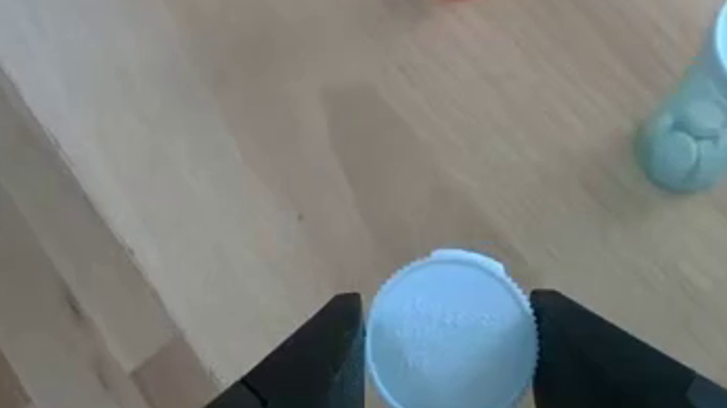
Operator: i need the depth for the point at column 277, row 116
Robot: Roughly 7.3 inches
Operator: How much farther into the scene does the point at column 170, row 111 lie than the cap at column 449, row 329?
Robot: Roughly 3.6 inches
Operator: What's the z-distance of the point at column 476, row 388 from the camera?
Robot: Roughly 3.8 inches
Operator: Does the point at column 543, row 275 fall at a range of less than 20 inches from the camera?
Robot: Yes
Operator: 2 inches — is the point at column 711, row 105 closer than that to the camera?
Robot: No
Operator: distance camera the point at column 499, row 26
Robot: Roughly 7.2 inches
Operator: how far the point at column 277, row 116 from the cap at column 449, row 329
Robot: Roughly 4.0 inches
Operator: Tell me the distance from the viewpoint to the point at column 233, row 208.
Robot: Roughly 7.2 inches
